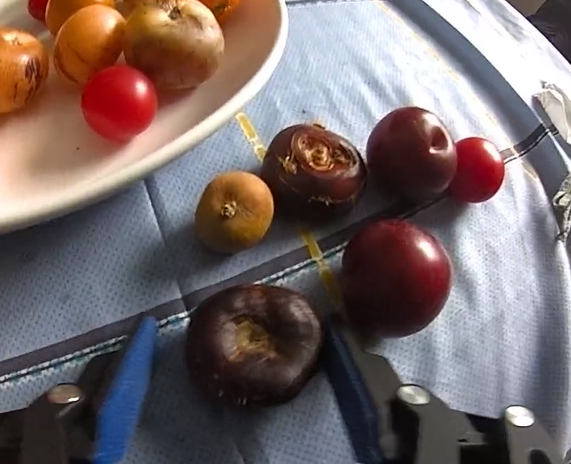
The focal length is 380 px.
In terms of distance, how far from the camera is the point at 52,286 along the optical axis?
119 millimetres

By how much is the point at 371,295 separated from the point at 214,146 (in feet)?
0.30

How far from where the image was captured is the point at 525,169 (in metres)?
0.20

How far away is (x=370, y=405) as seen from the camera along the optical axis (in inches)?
3.08

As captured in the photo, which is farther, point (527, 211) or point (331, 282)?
point (527, 211)

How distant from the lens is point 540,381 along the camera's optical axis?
137 millimetres

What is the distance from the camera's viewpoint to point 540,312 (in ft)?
0.51

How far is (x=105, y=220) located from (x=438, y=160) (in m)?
0.13

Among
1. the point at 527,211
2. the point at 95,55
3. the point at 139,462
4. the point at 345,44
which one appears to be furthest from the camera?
the point at 345,44

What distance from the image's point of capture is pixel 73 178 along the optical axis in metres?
0.13

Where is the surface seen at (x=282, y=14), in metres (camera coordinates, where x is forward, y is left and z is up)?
(0.157, -0.001, 0.102)

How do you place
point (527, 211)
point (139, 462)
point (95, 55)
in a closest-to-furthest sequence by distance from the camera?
point (139, 462), point (95, 55), point (527, 211)

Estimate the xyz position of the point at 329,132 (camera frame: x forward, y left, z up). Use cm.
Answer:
(15.0, -1.9, 4.0)

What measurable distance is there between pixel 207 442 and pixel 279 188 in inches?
3.67

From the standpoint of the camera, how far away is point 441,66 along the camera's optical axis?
0.742 feet

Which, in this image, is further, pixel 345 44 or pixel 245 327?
pixel 345 44

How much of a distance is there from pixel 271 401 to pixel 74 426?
0.06 metres

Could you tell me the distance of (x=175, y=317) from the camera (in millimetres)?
125

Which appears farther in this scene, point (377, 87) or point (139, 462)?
point (377, 87)

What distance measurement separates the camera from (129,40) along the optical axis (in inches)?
5.05

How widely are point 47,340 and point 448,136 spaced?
176 millimetres

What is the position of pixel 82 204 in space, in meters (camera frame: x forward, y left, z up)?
(0.099, 0.059, 0.008)

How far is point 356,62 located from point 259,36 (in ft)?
0.24
